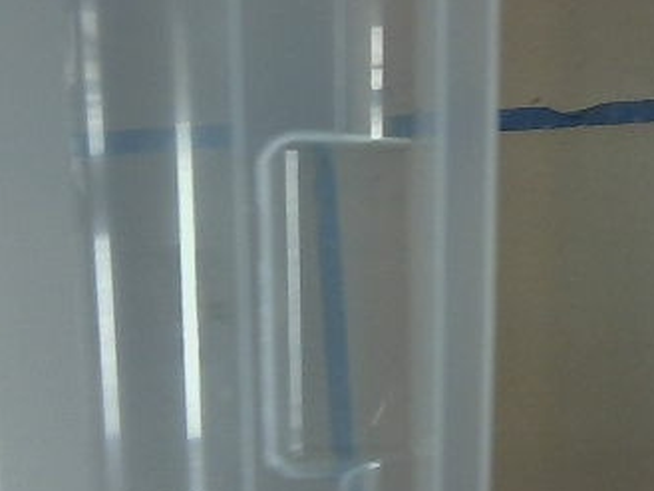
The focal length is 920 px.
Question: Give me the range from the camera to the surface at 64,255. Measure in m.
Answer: 0.407 meters

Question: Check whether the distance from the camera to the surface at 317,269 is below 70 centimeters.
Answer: Yes

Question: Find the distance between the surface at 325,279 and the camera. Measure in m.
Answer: 0.413 meters

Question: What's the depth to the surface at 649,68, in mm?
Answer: 394 millimeters

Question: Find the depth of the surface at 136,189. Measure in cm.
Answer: 40.1 centimeters

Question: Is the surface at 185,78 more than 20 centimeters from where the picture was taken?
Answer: Yes

